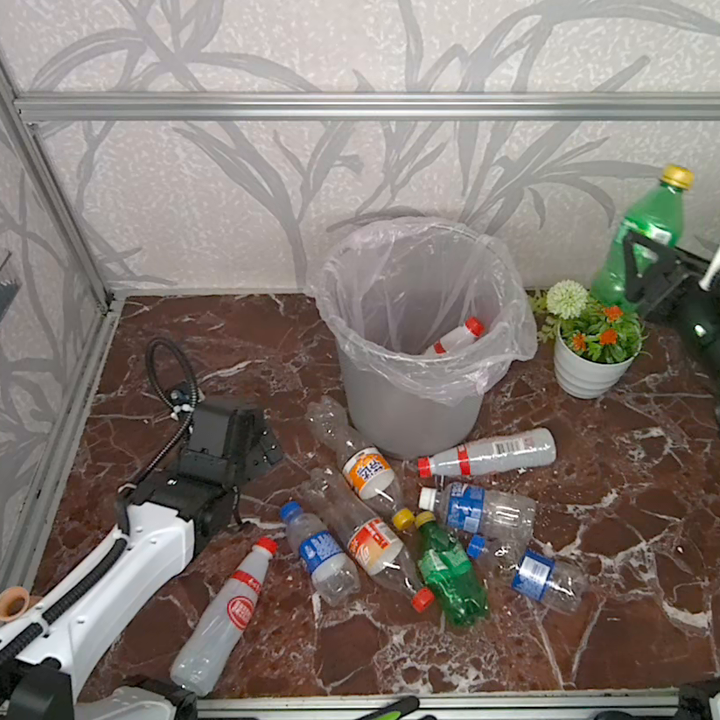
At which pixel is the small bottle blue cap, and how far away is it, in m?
(324, 557), 0.852 m
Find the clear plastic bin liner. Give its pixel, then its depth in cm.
(431, 310), 102.3 cm
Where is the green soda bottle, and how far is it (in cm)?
(446, 564), 86.1 cm
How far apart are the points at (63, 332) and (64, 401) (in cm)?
12.5
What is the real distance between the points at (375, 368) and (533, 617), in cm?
39.9
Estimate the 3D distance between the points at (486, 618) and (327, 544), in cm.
23.1
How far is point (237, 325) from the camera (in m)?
1.199
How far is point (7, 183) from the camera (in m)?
0.976
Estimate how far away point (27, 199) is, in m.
1.034
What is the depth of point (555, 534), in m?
0.927
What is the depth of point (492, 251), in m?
0.901
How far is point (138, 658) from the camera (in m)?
0.820
